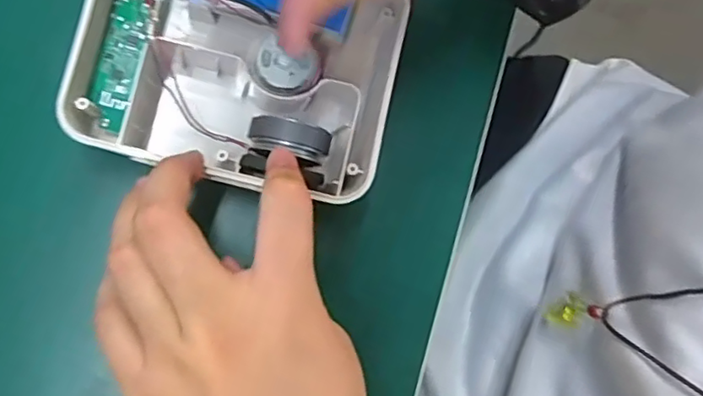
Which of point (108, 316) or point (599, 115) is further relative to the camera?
point (599, 115)

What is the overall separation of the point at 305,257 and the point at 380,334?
0.207ft

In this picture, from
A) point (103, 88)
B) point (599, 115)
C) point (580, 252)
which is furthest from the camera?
point (599, 115)

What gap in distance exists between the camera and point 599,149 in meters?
0.39

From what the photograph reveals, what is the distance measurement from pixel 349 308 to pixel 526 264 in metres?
0.17

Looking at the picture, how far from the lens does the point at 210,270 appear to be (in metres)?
0.18

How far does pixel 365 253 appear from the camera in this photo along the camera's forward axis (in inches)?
10.35

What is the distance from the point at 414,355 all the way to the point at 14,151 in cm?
36.9

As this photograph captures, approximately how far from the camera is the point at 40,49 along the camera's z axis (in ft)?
1.51

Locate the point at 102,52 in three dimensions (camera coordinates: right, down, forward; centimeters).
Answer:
(-10.9, -6.3, 23.8)

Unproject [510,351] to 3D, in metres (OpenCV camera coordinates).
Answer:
(0.088, 0.086, 0.372)

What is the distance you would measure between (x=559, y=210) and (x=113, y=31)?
28.1 cm

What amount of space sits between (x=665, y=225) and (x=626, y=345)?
53 mm

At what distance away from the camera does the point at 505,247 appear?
0.40 meters

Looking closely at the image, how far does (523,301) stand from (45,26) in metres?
0.42

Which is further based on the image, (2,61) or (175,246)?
(2,61)

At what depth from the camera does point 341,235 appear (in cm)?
26.4

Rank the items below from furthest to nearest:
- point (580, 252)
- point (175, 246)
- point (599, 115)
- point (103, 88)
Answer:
point (599, 115)
point (580, 252)
point (103, 88)
point (175, 246)

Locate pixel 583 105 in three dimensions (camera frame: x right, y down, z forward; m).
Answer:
(0.151, -0.064, 0.418)

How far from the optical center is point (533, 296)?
1.215 feet

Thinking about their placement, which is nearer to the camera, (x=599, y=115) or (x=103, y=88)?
(x=103, y=88)

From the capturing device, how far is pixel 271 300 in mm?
190

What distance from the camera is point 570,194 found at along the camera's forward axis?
0.39m
